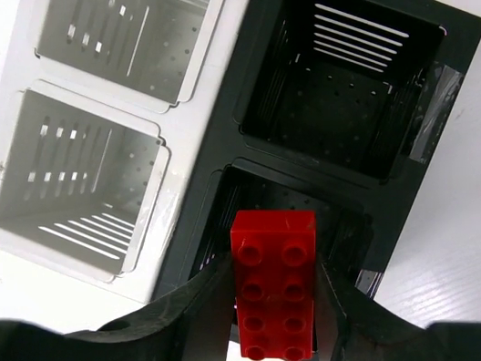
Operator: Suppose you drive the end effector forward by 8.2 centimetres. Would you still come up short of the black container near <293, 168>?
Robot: no
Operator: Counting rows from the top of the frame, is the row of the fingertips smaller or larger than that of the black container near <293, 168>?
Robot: The row number is larger for the fingertips.
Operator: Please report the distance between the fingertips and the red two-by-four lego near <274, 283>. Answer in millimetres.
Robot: It measures 10 millimetres.
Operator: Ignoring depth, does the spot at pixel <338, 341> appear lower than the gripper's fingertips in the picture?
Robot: Yes.
